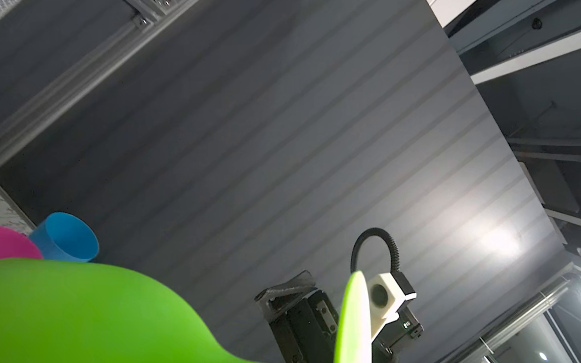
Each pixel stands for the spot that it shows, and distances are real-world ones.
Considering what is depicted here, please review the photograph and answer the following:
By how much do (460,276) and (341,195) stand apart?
35.7 cm

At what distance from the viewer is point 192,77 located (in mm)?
767

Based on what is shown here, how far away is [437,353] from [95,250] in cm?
78.9

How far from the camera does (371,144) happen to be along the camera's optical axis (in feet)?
2.483

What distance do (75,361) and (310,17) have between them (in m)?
0.739

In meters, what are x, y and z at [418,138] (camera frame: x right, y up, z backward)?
(0.298, 0.092, -0.748)

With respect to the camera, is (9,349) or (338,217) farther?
(338,217)

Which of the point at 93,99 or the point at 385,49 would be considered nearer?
the point at 385,49

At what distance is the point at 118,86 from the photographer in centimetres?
77.9

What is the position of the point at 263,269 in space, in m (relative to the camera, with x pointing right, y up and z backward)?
(-0.059, -0.197, -0.800)

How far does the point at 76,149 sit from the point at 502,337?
1081 millimetres

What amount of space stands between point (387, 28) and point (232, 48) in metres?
0.338

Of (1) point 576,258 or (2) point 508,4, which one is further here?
(2) point 508,4

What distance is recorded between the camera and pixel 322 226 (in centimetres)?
78.2

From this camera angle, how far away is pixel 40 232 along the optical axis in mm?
540

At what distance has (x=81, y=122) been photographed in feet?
2.596

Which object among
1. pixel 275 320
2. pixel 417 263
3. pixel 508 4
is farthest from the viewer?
pixel 508 4

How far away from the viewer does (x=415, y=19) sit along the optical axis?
2.375 ft

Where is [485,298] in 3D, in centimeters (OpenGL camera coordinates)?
(49.7, -27.8, -77.9)

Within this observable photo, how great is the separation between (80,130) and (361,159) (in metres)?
0.613

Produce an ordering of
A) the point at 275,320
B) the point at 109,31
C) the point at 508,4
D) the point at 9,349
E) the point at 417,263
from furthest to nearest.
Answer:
the point at 508,4, the point at 417,263, the point at 109,31, the point at 275,320, the point at 9,349

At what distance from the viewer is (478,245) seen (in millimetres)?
765

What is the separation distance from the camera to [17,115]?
767mm
